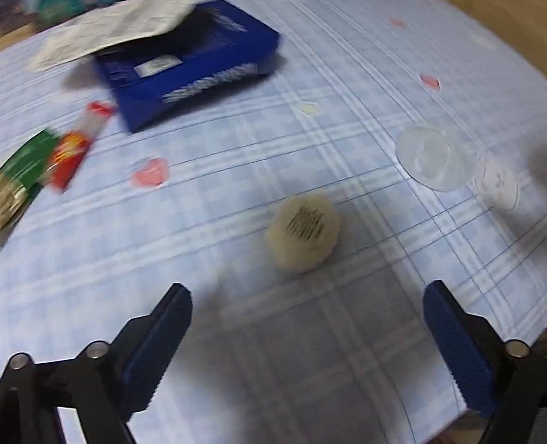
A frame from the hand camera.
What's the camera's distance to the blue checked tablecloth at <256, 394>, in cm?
13.9 centimeters.
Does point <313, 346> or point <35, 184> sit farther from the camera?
Point <35, 184>.
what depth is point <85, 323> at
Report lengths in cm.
14.8 centimeters.
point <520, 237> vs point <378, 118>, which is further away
Point <378, 118>.
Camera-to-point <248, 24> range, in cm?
23.7 centimeters.
